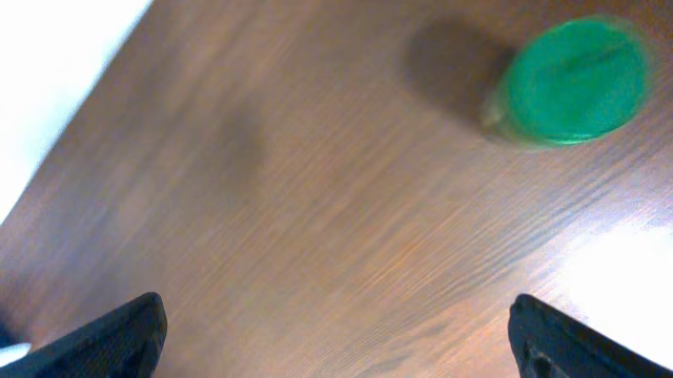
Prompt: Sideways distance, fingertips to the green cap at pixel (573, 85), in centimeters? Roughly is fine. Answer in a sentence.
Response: The left/right gap between the gripper fingers and the green cap at pixel (573, 85) measures 13 cm to the right.

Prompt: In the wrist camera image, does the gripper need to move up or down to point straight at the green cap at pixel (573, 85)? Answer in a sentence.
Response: Judging by the wrist camera, the tool tip reaches alignment with the green cap at pixel (573, 85) by moving up.

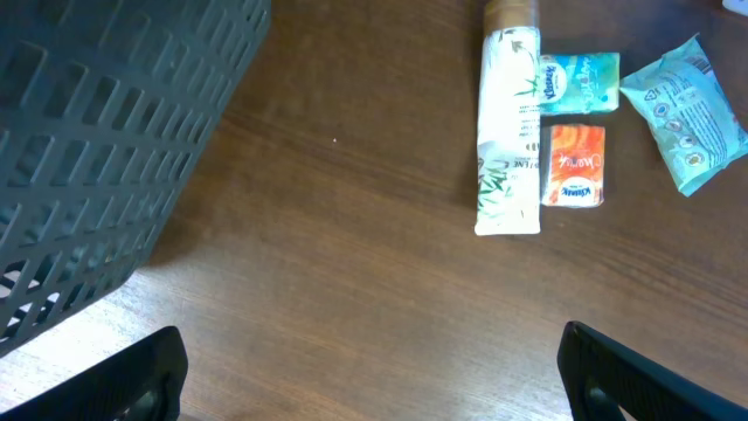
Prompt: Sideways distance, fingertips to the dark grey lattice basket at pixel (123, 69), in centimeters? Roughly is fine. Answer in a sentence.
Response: The left/right gap between the gripper fingers and the dark grey lattice basket at pixel (123, 69) measures 13 cm to the left.

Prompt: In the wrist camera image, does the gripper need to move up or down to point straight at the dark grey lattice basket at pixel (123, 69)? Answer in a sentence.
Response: Judging by the wrist camera, the tool tip reaches alignment with the dark grey lattice basket at pixel (123, 69) by moving up.

